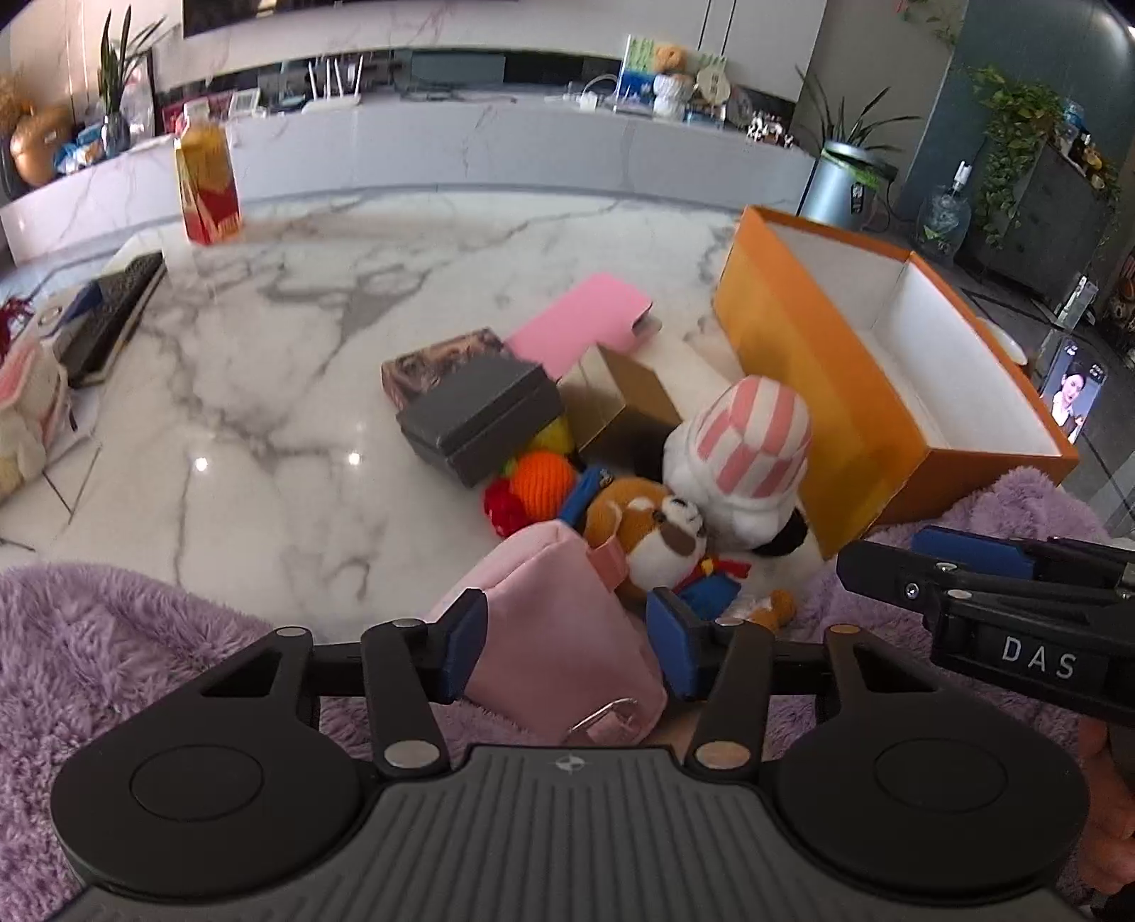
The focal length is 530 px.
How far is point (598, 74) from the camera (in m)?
1.602
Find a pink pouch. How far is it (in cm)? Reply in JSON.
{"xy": [561, 654], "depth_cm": 20.8}
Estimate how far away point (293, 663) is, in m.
0.078
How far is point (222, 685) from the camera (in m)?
0.070
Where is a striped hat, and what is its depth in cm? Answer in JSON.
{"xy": [750, 440], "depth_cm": 23.5}
